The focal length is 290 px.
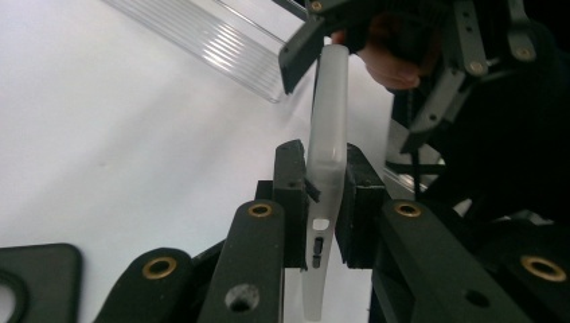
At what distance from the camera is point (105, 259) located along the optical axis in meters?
0.19

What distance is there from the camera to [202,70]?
1.061 feet

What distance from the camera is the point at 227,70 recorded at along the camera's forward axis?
341 millimetres

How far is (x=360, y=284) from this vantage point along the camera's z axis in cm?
26.5

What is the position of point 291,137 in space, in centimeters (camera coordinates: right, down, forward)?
(0.7, -2.7, 32.8)

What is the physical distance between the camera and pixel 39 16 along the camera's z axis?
0.882ft

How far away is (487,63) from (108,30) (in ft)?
1.08

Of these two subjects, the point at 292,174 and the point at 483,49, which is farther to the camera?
the point at 483,49

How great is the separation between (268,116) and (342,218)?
0.836 feet

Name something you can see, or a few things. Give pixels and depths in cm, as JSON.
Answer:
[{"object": "case", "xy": [330, 135], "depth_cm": 8.8}, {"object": "tray", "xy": [203, 41], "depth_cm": 35.0}]

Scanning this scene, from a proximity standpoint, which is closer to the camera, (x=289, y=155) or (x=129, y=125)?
(x=289, y=155)

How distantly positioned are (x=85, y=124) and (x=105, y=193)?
0.06 m

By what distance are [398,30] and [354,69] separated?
0.31 m

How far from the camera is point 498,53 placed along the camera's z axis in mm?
143

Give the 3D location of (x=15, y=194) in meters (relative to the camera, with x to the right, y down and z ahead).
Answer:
(-0.174, 0.021, 0.187)

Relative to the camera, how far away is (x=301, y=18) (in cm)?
49.4

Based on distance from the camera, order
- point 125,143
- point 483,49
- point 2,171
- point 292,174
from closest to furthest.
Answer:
point 292,174
point 483,49
point 2,171
point 125,143

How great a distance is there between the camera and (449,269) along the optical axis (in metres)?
0.05
